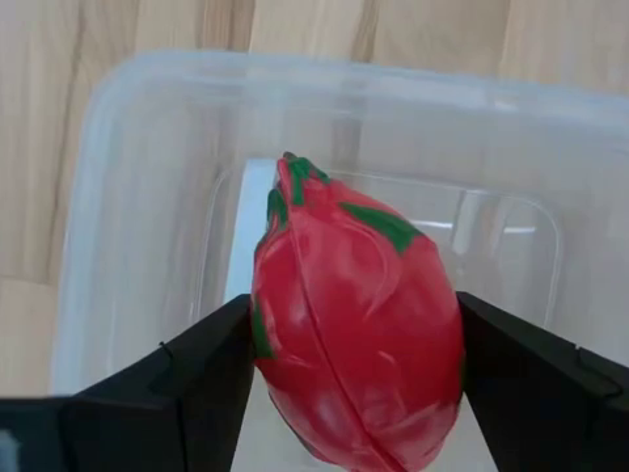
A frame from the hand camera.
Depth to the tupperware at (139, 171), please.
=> Somewhere near 168 millimeters.
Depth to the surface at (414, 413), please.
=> Somewhere near 80 millimeters.
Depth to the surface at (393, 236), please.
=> Somewhere near 84 millimeters.
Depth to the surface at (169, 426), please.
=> Somewhere near 56 millimeters.
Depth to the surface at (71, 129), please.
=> Somewhere near 171 millimeters.
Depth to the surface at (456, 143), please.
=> Somewhere near 156 millimeters.
